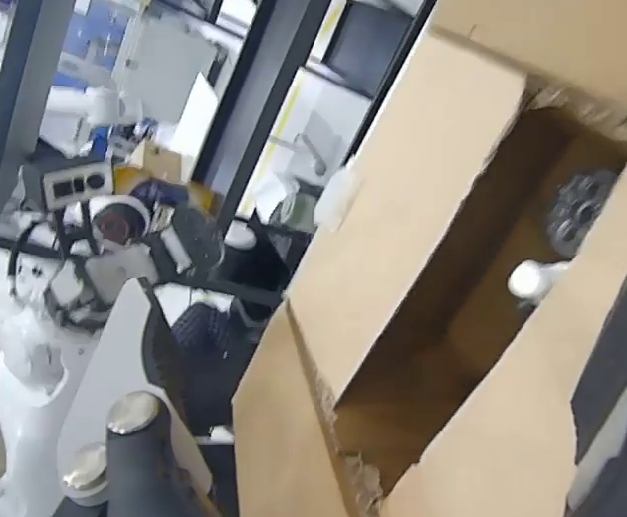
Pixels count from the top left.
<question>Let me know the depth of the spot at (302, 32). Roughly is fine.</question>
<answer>73 cm</answer>
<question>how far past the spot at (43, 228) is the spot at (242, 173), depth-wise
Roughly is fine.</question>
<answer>33 cm</answer>
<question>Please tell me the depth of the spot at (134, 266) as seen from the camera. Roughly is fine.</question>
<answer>44 cm</answer>
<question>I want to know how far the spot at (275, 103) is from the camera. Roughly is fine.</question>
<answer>78 cm</answer>
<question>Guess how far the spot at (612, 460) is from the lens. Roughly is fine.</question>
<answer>6 cm</answer>
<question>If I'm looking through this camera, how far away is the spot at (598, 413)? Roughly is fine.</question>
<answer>8 cm</answer>
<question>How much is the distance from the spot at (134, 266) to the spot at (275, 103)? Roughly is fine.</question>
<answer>43 cm</answer>
